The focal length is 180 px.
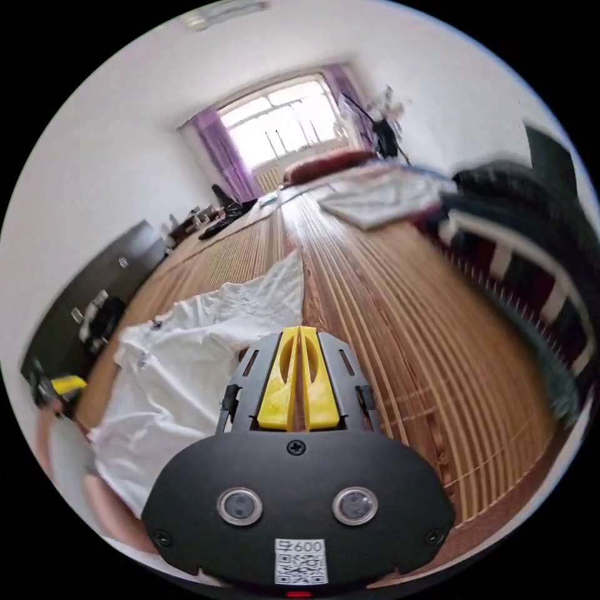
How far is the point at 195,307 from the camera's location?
525 mm

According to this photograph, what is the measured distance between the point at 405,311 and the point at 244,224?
1048 mm

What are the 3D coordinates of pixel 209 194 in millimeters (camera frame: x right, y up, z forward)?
(-2219, 2804, 3454)

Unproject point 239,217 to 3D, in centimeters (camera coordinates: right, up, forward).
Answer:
(-46.9, 71.1, 123.2)

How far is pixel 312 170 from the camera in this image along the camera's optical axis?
1.111 meters

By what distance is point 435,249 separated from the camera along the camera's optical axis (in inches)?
11.07

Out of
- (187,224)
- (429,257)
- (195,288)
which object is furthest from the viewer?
(187,224)

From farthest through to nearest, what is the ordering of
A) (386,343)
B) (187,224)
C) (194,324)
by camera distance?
1. (187,224)
2. (194,324)
3. (386,343)

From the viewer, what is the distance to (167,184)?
2132 mm

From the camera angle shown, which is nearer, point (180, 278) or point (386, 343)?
point (386, 343)

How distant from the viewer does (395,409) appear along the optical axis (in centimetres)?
15.3

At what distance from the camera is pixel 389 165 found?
758mm

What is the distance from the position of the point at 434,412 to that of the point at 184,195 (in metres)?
4.143

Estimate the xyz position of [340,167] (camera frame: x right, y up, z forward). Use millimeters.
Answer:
(315, 1070, 1072)

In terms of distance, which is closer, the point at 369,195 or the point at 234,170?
the point at 369,195

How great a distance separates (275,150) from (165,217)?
10.086ft

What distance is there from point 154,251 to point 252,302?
2.373 metres

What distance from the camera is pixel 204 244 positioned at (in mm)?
1053

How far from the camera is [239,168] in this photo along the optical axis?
3.290 m

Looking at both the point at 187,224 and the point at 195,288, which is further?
the point at 187,224

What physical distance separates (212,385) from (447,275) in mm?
468

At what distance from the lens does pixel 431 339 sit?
184 millimetres

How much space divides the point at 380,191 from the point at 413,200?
5.93 inches
